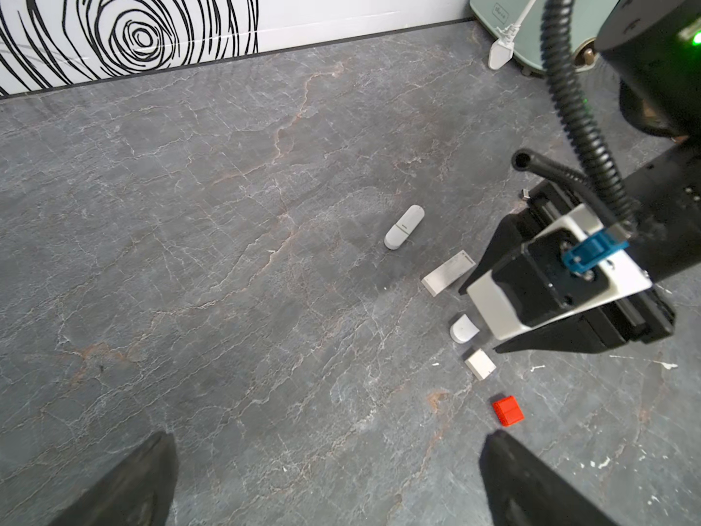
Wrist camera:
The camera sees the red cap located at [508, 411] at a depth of 261 millimeters.
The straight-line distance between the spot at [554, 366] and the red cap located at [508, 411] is 69 millimeters.
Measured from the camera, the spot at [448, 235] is 342 millimeters away.
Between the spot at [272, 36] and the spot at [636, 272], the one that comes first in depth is the spot at [636, 272].
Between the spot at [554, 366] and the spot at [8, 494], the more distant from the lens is the spot at [554, 366].
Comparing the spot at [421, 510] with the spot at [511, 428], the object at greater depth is the spot at [511, 428].
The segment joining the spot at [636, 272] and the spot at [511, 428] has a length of 150 millimeters.
